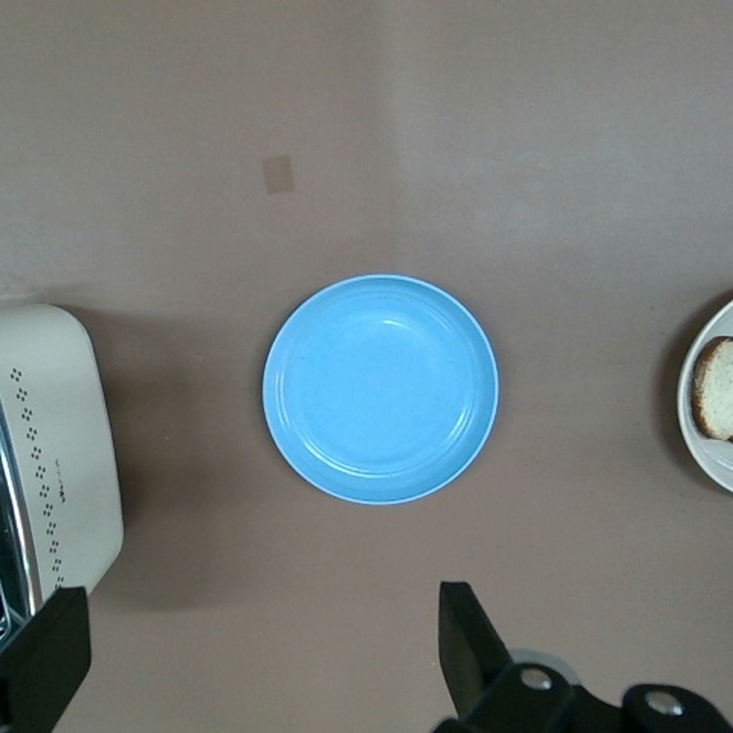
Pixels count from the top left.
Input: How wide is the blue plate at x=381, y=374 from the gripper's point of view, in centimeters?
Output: 19.9 centimeters
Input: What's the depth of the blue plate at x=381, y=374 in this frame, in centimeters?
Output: 51.2 centimeters
